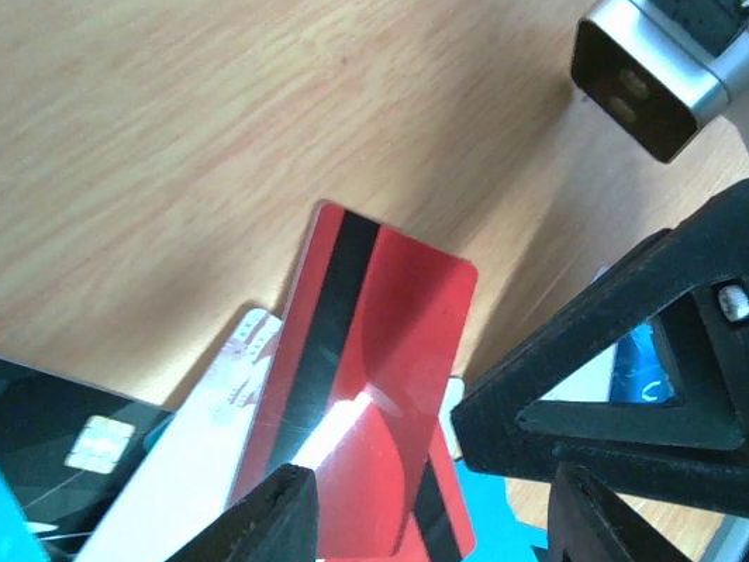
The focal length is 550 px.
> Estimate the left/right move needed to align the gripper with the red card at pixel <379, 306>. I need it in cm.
1.4 cm left, roughly.
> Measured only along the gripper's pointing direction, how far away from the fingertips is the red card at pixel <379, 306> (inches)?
Approx. 2.2 in.
